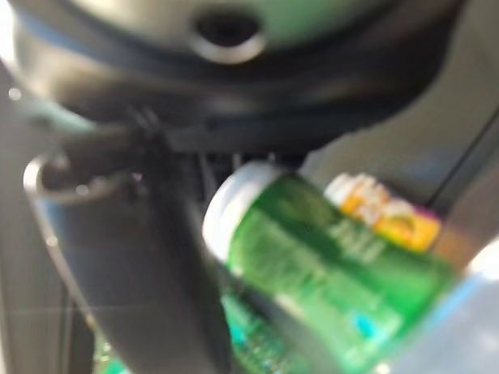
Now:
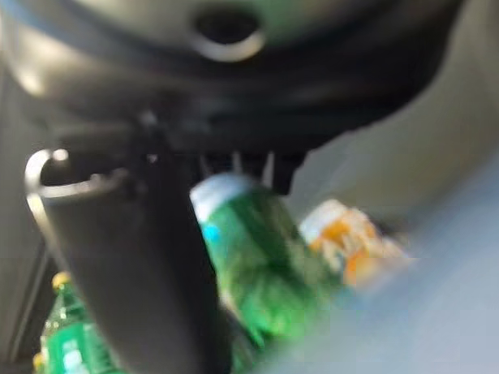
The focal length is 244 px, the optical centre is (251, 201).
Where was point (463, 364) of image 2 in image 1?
out of view
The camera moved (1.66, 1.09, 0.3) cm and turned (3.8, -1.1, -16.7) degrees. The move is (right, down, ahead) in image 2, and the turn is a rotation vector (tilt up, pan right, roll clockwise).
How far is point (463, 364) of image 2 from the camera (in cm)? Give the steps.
In image 1: out of view, so can't triangulate
Estimated depth ≈ 4.8 cm
